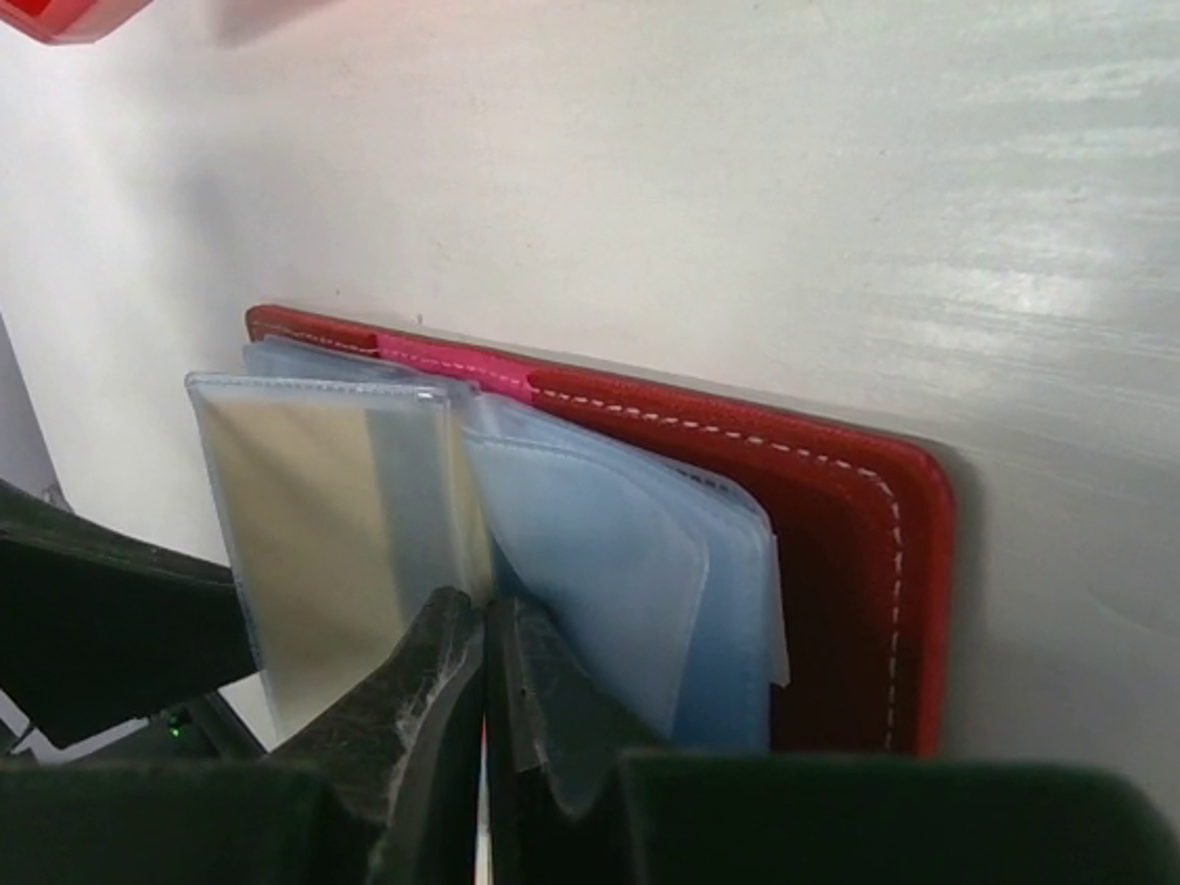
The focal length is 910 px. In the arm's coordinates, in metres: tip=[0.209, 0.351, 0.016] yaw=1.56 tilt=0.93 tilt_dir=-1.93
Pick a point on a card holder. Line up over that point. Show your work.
Card holder: pixel (846, 486)
Going straight down, the gripper lands at: (522, 591)
Offset right in the picture ≈ 0.052 m
Offset up in the picture ≈ 0.050 m
Picture right, in the arm's axes = (cos(yaw), sin(yaw)) = (cos(1.56), sin(1.56)) = (0.011, 1.000)
Picture up, in the arm's axes = (-sin(yaw), cos(yaw)) = (-1.000, 0.011)
Move = offset right · picture right + offset up · picture up = 0.052 · (0.011, 1.000) + 0.050 · (-1.000, 0.011) = (-0.049, 0.053) m
New position = tip + move = (0.209, 0.351) + (-0.049, 0.053) = (0.160, 0.404) m
Distance to move = √((-0.049)² + 0.053²) = 0.072 m
Lined up already (within 0.02 m)? 0.072 ≥ 0.02, so no
